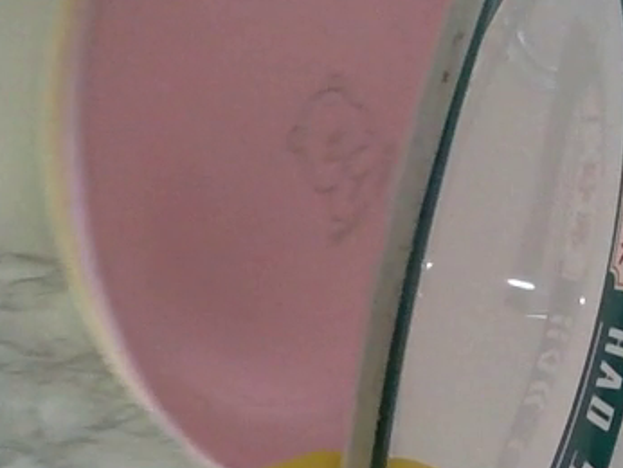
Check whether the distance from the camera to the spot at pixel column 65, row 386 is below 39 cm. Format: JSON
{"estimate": true}

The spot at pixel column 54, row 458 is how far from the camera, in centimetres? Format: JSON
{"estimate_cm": 17.9}

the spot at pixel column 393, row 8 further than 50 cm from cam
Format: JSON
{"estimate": false}

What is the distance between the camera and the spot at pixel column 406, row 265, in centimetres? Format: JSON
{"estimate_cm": 6.2}

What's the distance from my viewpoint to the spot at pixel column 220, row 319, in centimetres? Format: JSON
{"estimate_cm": 19.4}

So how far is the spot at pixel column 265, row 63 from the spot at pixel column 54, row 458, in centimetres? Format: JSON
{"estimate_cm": 11.9}

